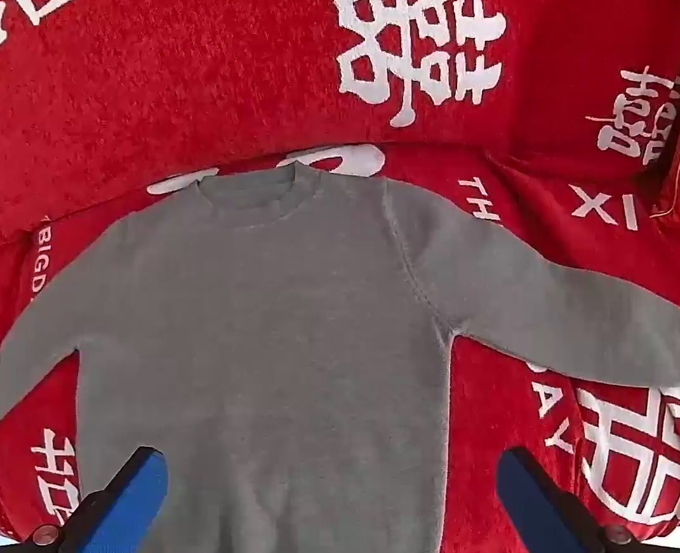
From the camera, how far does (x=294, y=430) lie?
34.0 cm

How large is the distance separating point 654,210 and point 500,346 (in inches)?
12.44

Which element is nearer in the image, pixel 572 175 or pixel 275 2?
pixel 275 2

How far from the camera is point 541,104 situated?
411mm

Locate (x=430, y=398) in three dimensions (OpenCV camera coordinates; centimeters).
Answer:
(8.4, 11.1, 34.1)

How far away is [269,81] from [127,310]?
30.3 centimetres

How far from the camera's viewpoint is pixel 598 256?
401 millimetres

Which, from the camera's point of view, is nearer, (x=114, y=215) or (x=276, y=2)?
(x=276, y=2)

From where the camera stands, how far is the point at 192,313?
403 mm

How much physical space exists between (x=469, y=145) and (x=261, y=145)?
10.23 inches

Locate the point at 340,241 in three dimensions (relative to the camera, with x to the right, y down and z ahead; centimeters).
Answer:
(0.0, -3.8, 42.4)

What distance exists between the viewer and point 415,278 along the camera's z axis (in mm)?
396

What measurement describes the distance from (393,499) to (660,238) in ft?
1.499

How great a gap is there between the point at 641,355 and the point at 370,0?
0.462 m

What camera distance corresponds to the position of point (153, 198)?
1.615ft

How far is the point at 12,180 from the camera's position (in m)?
0.405

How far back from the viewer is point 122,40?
30.4 cm

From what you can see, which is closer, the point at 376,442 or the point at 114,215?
the point at 376,442

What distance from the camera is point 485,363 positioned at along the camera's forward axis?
0.363 m

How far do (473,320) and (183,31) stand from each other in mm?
410

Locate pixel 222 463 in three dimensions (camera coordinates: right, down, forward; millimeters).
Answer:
(-112, 175, 329)
